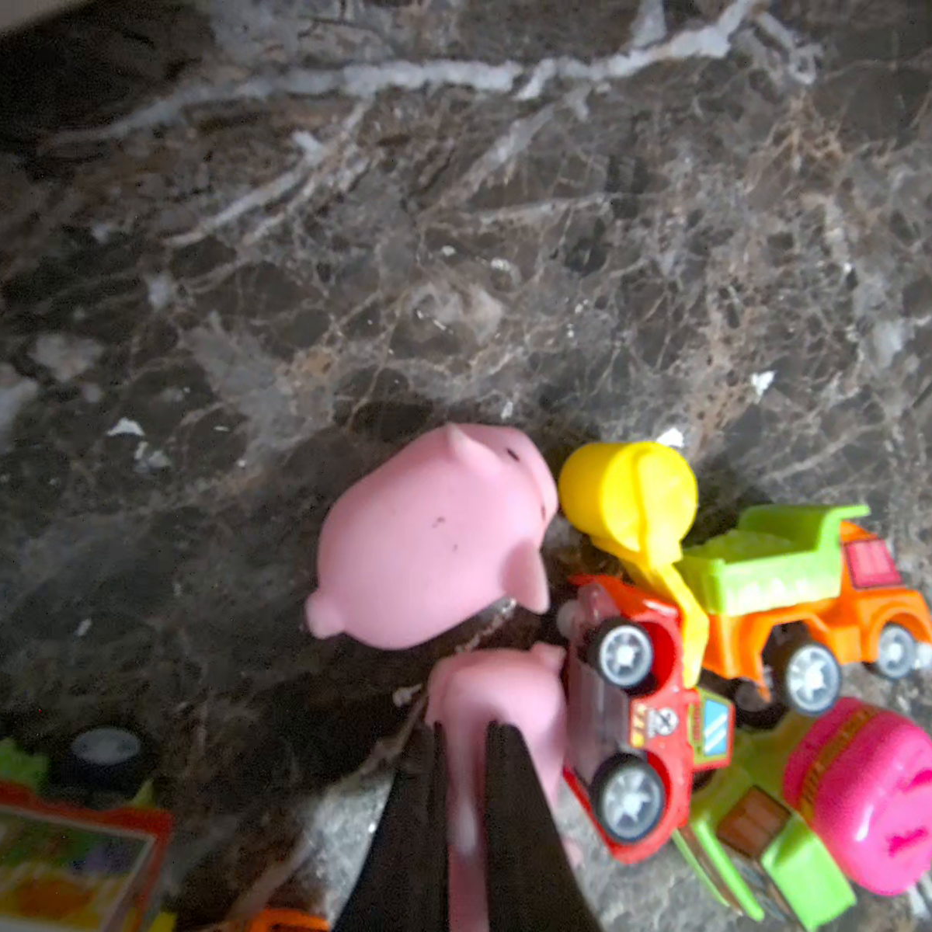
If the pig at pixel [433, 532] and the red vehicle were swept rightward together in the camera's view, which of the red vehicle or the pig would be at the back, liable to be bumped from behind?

the pig

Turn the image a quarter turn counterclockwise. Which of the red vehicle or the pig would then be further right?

the red vehicle

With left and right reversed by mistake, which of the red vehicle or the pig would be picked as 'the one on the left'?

the red vehicle

